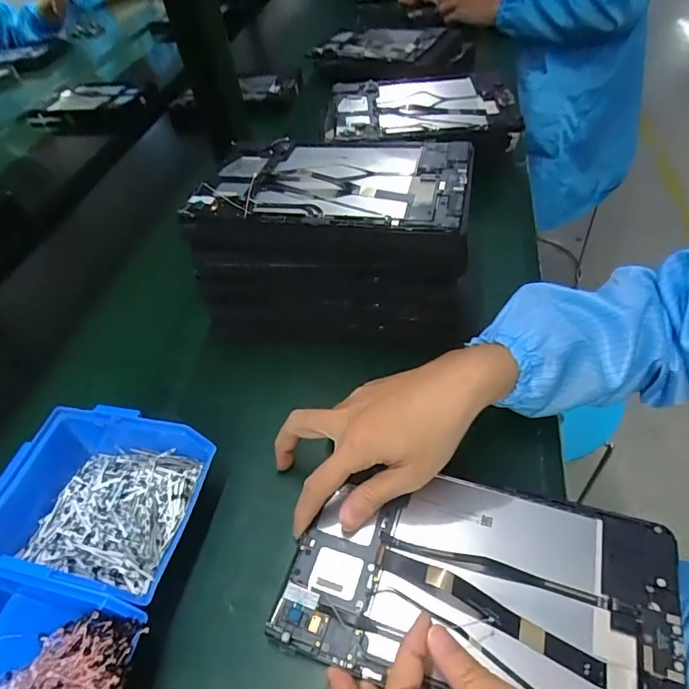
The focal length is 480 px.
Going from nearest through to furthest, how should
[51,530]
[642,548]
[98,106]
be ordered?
[642,548]
[51,530]
[98,106]

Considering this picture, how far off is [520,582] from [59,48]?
194.0 centimetres

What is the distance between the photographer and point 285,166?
0.469 m

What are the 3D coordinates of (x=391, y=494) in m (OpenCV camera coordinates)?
(0.033, 0.106, 0.335)

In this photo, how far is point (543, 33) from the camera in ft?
3.149

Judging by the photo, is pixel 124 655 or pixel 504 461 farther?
pixel 504 461

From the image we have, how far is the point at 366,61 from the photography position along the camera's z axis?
890mm

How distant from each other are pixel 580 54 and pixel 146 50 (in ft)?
5.737

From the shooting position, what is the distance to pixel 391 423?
0.333 metres

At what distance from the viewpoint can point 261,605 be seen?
0.328 metres

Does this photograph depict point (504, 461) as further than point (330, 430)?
Yes

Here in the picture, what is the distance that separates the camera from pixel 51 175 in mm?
1383

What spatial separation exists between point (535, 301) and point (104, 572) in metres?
0.370

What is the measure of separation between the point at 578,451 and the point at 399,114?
1.719ft

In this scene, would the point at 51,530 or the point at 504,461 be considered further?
the point at 504,461

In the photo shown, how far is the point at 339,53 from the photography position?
0.981 m

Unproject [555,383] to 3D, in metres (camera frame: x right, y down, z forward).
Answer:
(0.149, 0.028, 0.343)

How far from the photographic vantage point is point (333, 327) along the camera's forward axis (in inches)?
18.80

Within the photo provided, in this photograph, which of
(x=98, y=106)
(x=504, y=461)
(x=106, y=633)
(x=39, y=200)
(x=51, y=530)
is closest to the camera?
(x=106, y=633)

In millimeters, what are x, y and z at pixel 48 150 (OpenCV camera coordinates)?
(-810, -530, 1311)

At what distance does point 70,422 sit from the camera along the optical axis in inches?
14.94

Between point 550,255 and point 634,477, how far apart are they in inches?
34.82

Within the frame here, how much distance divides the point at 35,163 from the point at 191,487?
138.9 cm
